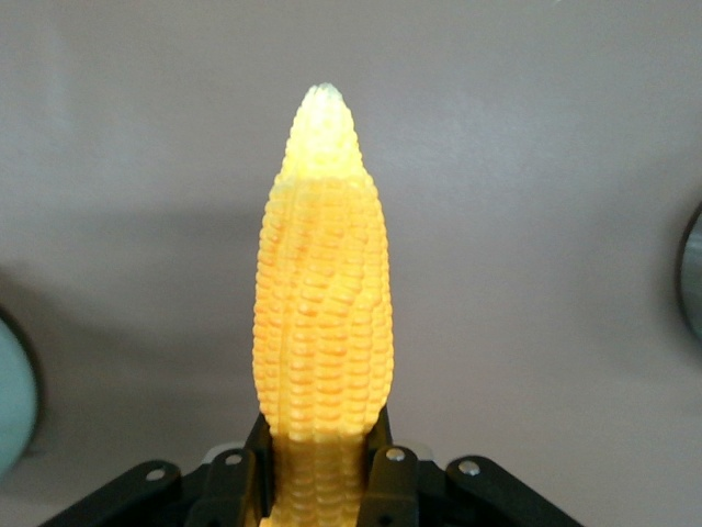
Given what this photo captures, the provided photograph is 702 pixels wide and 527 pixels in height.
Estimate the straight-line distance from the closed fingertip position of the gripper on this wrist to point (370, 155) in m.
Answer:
0.279

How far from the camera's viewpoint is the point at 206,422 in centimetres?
44.8

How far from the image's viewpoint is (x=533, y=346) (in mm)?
423

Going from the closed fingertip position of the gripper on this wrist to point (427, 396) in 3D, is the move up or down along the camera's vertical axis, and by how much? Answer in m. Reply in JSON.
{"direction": "down", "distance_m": 0.076}

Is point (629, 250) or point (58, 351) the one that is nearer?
point (629, 250)

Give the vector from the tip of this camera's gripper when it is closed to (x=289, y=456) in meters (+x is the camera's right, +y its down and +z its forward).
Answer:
(-0.009, -0.002, -0.035)

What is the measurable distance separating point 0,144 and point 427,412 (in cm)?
49.0

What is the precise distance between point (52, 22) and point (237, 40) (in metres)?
0.166

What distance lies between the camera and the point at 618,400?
17.07 inches

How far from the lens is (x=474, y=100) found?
37.9cm

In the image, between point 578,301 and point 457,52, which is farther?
point 578,301

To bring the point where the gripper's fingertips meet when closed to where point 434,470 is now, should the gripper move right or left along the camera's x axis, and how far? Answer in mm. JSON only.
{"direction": "right", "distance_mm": 33}

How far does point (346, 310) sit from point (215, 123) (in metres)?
0.328

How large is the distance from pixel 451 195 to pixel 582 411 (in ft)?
0.867

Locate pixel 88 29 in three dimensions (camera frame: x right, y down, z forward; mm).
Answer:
(-237, -210, 375)

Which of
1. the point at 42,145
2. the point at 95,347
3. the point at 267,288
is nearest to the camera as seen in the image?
the point at 267,288

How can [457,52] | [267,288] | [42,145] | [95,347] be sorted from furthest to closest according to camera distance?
[95,347]
[42,145]
[457,52]
[267,288]

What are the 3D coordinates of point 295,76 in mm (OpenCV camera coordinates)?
(-52, -169, 378)

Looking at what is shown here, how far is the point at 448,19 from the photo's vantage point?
0.366 metres

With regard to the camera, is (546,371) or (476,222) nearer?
(476,222)

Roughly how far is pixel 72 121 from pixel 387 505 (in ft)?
1.458

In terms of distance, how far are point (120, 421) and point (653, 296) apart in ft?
1.842

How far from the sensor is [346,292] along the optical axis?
4.76 inches

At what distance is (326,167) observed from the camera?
0.126 m

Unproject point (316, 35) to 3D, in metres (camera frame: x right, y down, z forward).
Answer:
(-0.033, -0.202, 0.371)

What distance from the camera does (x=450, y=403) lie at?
1.435 ft

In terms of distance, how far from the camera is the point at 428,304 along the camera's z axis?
1.369 feet
